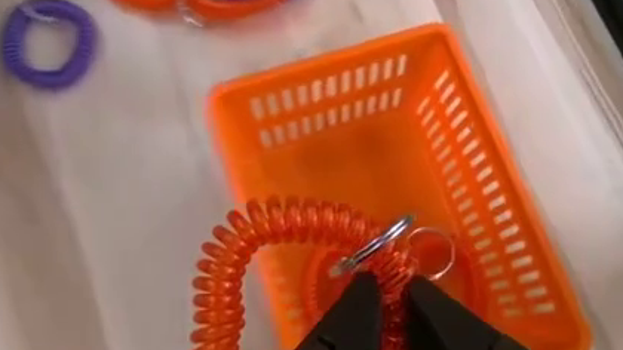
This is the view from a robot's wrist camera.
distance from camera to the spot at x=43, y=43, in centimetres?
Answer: 27.0
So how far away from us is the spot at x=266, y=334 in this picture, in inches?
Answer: 8.8
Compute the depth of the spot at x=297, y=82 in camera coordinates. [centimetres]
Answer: 21.0
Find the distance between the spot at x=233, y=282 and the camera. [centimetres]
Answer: 10.9
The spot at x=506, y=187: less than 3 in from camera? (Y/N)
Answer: N
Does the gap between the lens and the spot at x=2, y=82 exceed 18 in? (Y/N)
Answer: N
